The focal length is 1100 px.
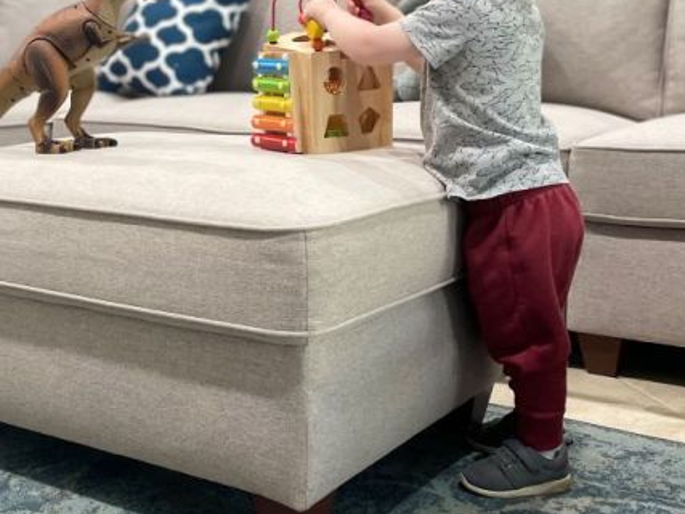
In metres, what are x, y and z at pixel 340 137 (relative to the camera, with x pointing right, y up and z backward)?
(0.00, 0.18, -1.67)

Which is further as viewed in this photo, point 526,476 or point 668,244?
point 668,244

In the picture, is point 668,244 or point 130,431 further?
point 668,244

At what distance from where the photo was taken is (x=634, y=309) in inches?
79.4

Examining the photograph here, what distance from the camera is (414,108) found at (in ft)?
7.56

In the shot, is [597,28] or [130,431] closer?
[130,431]

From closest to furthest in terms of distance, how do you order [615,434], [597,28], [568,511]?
[568,511] → [615,434] → [597,28]

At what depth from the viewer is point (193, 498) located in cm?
151

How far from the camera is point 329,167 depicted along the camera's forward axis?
150 centimetres

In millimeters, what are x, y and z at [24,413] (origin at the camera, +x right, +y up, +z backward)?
(-449, -222, -1523)

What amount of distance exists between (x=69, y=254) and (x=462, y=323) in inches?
22.3

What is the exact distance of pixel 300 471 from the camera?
130 cm

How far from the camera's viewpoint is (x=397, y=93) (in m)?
2.24

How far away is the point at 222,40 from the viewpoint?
9.09ft

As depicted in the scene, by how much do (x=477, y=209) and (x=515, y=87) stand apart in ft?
0.57

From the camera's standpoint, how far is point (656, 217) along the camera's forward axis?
1.95 metres

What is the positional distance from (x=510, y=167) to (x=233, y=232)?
440 millimetres

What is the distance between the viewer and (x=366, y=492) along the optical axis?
5.09 feet

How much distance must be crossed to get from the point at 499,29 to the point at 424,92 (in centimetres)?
16

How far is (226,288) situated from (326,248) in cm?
13

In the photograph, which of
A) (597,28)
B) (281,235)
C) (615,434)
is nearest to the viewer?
(281,235)

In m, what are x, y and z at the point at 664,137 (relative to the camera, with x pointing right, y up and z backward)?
(0.55, 0.20, -1.96)

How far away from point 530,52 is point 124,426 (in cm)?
74
